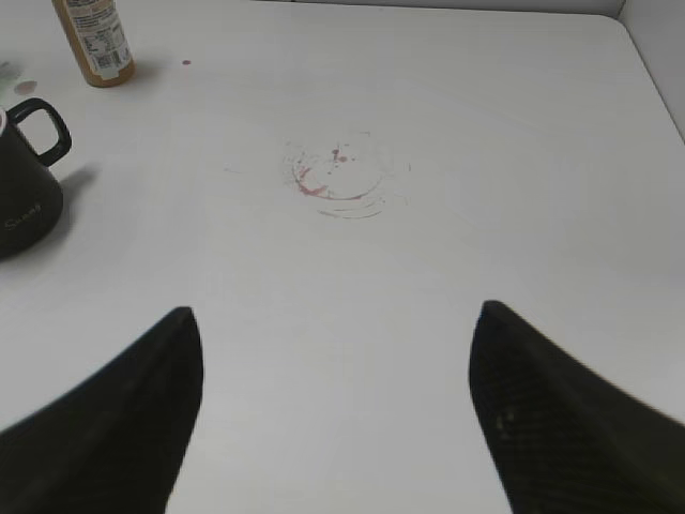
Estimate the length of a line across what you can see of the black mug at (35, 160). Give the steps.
Physical span ≈ 11.1 cm
Edges: (35, 99), (35, 241)
Apparent span = 241 - 99 = 142 px
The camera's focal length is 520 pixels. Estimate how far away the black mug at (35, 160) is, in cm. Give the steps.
Depth = focal length · physical span / apparent span = 520 · 11.1 / 142 = 40.6 cm
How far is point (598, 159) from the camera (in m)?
0.47
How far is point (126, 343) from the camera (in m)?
0.35
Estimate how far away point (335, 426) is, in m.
0.32
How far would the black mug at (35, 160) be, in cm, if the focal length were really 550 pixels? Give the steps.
Depth = focal length · physical span / apparent span = 550 · 11.1 / 142 = 43.0 cm
